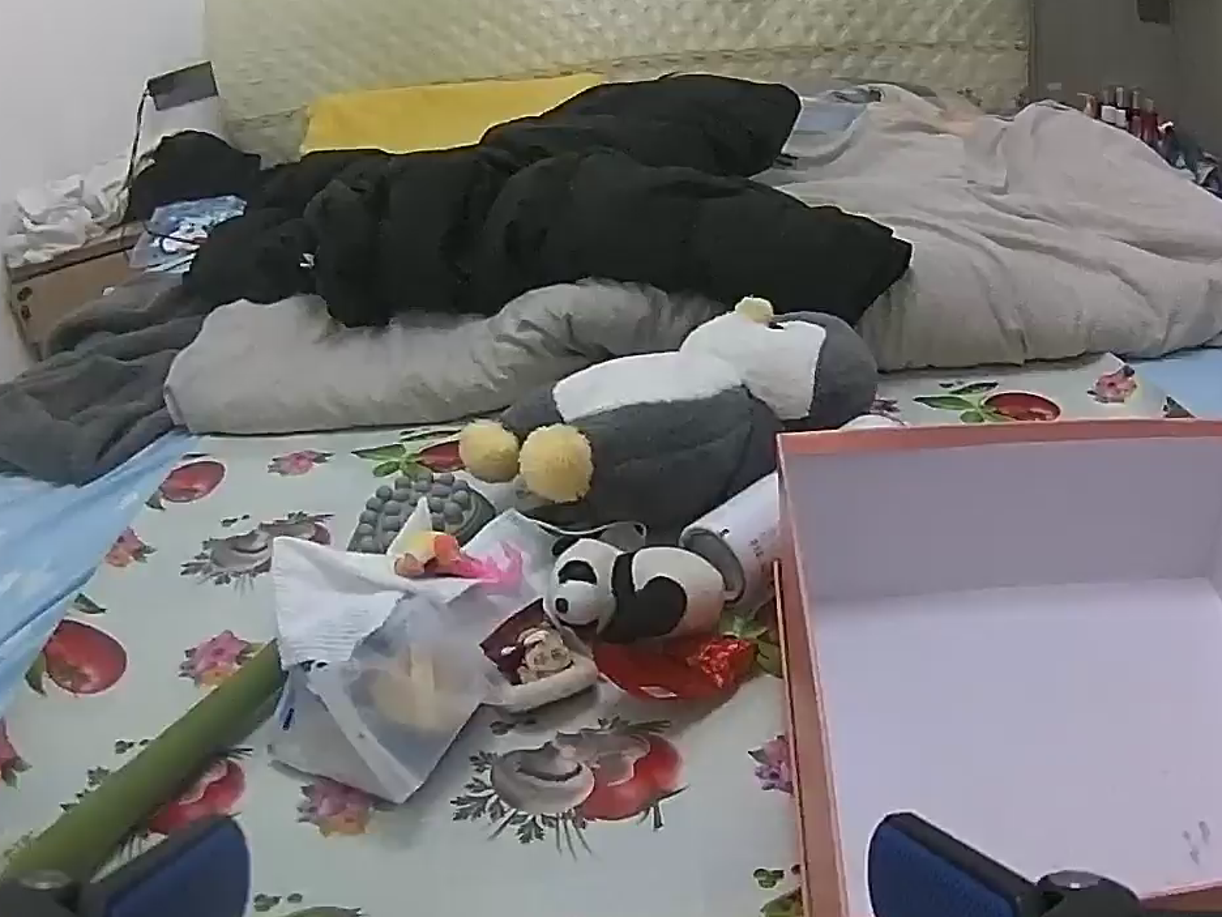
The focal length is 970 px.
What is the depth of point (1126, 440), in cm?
51.6
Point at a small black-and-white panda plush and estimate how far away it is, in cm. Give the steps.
Location: (606, 593)
Edges: (551, 584), (723, 604)
Apparent span = √((723 − 551)² + (604 − 584)²) = 173 px
Actual span ≈ 10.2 cm
Distance = focal length × actual span / apparent span = 970 × 10.2 / 173 = 57.2 cm
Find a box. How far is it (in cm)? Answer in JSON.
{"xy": [1106, 647], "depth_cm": 52.4}
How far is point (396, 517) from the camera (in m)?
0.673
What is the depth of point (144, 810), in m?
0.518
